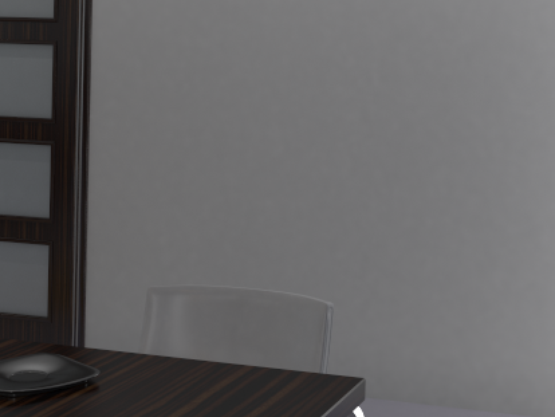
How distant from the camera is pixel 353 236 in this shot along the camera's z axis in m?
4.95

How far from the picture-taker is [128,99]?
5243mm

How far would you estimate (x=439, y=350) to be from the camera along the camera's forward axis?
4879mm

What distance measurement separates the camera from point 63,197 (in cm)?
543

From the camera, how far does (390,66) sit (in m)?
4.81

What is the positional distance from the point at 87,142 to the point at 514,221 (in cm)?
191

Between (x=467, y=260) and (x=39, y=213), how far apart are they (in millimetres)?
1979

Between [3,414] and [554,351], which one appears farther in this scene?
[554,351]

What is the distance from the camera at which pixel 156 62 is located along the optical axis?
518cm

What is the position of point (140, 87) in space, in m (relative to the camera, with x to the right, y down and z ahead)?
(-0.60, -0.53, 5.22)

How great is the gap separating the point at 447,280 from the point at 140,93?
1561mm

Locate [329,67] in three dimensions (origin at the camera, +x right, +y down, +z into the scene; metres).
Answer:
(0.21, -0.58, 4.90)

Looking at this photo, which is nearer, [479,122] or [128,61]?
[479,122]

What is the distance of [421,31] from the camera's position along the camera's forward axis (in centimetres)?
475

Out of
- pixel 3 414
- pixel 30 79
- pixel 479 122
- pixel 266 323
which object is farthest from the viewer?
pixel 30 79

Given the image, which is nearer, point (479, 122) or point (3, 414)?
point (3, 414)

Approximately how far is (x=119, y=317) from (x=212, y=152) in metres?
0.86

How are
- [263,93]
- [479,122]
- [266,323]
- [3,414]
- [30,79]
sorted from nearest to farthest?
1. [3,414]
2. [266,323]
3. [479,122]
4. [263,93]
5. [30,79]

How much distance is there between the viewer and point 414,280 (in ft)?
16.0

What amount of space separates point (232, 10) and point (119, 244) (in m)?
1.15

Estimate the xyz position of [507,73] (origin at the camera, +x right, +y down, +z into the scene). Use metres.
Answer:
(0.91, -0.54, 4.64)

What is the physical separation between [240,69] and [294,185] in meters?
0.54

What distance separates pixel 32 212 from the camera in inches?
217
